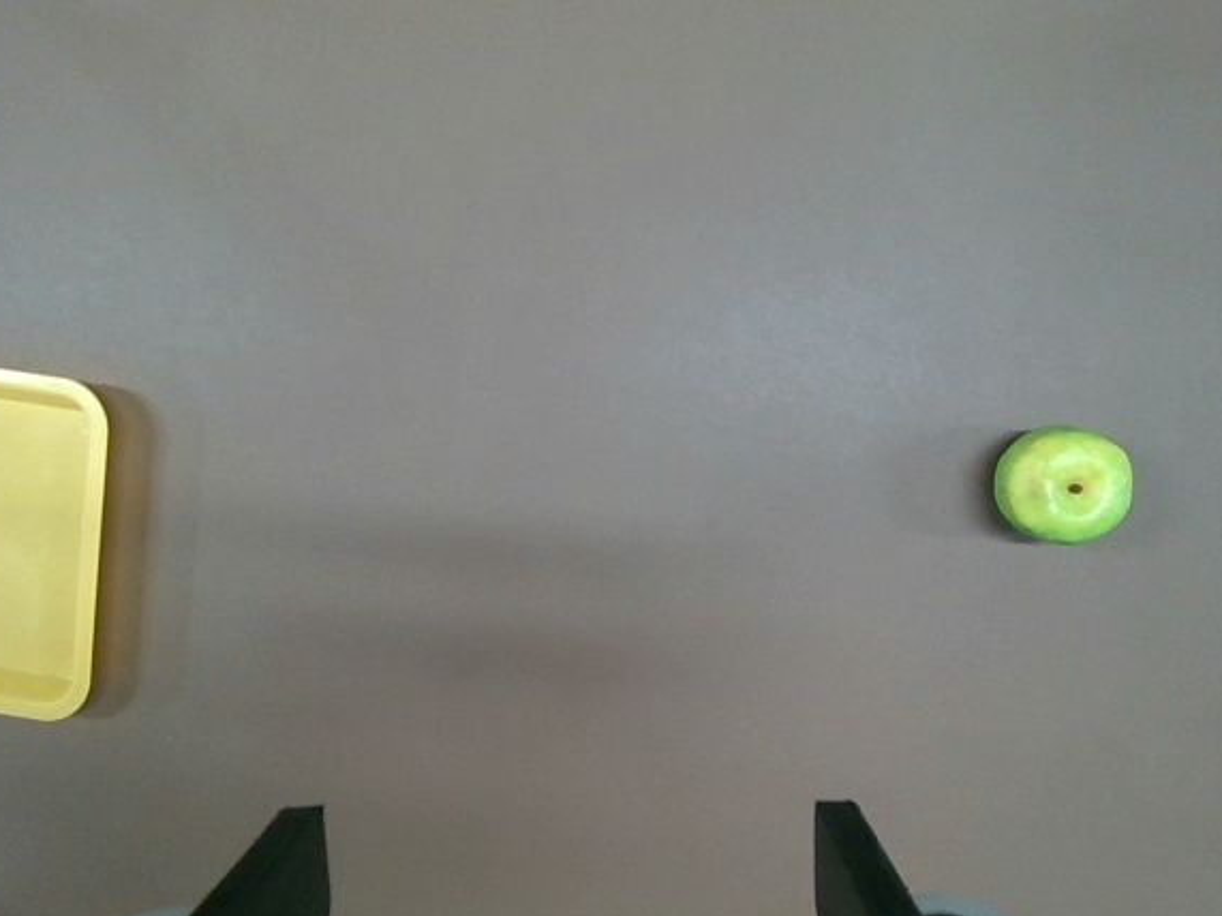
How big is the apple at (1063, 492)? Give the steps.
Physical span: about 7.5 cm
Edges: (1063, 426), (1063, 542)
Span in the image = 542 - 426 = 116 px
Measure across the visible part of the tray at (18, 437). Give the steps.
Physical span: about 26.1 cm
Edges: (22, 373), (22, 715)
Span in the image = 715 - 373 = 342 px
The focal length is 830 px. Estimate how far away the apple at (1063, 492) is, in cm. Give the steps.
Depth = focal length * physical span / span in the image = 830 * 7.5 / 116 = 53.7 cm
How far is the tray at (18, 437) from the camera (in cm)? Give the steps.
Depth = focal length * physical span / span in the image = 830 * 26.1 / 342 = 63.3 cm
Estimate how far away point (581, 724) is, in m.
0.631
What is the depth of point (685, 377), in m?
0.601
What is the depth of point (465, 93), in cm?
59.1
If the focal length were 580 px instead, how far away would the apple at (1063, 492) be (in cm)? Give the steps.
Depth = focal length * physical span / span in the image = 580 * 7.5 / 116 = 37.5 cm
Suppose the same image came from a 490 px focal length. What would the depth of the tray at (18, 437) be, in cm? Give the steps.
Depth = focal length * physical span / span in the image = 490 * 26.1 / 342 = 37.4 cm
